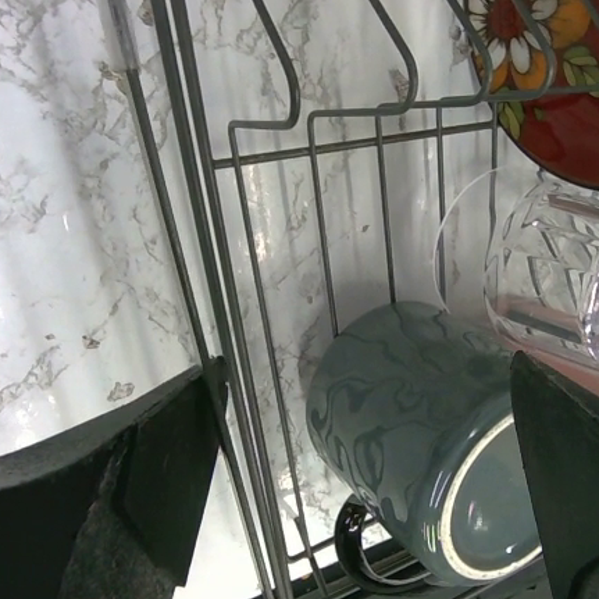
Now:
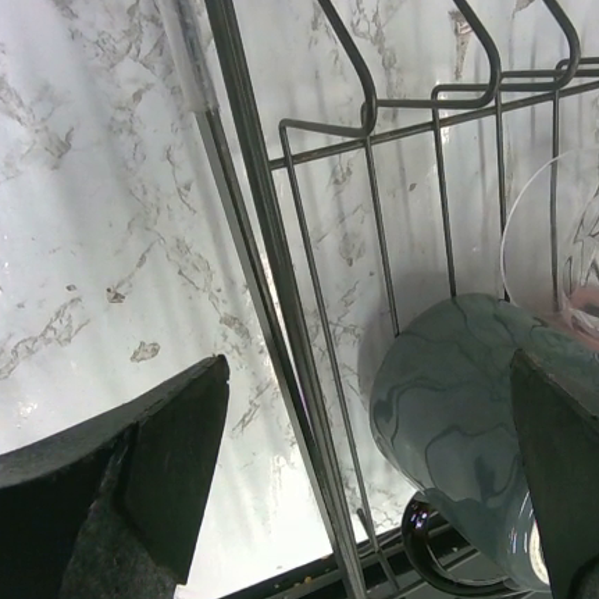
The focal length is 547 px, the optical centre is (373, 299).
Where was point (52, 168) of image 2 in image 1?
[28, 232]
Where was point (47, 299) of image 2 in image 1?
[29, 348]
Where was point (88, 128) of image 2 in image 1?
[60, 195]
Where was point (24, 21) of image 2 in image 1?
[0, 107]
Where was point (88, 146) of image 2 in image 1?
[61, 211]
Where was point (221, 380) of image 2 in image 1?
on the gripper
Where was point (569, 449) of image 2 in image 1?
on the gripper
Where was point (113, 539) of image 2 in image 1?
on the gripper
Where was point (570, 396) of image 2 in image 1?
on the gripper
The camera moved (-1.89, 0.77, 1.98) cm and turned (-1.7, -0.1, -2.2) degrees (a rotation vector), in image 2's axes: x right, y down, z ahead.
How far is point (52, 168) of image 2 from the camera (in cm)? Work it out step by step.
Same point in image 1: (28, 232)
Lens distortion: small
With the camera's turn undone = (28, 232) rotated by (1.7, 0.1, 2.2) degrees = (31, 202)
Parallax in y = 202 − 168 = 34 px
Pixels from centre = 202 − 299 = -97 px
Depth = (focal length × move down − pixels from centre × move ahead) ÷ parallax = (547 × 0.77 − (-97) × 1.98) ÷ 34 = (421.19 − (-192.06)) ÷ 34 = 613.25 ÷ 34 = 18.0 cm
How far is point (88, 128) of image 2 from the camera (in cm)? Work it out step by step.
Same point in image 1: (60, 195)
Lens distortion: small
With the camera's turn undone = (60, 195) rotated by (1.7, 0.1, 2.2) degrees = (64, 166)
Parallax in y = 166 − 128 = 38 px
Pixels from centre = 166 − 299 = -133 px
Depth = (focal length × move down − pixels from centre × move ahead) ÷ parallax = (547 × 0.77 − (-133) × 1.98) ÷ 38 = (421.19 − (-263.34)) ÷ 38 = 684.53 ÷ 38 = 18.0 cm
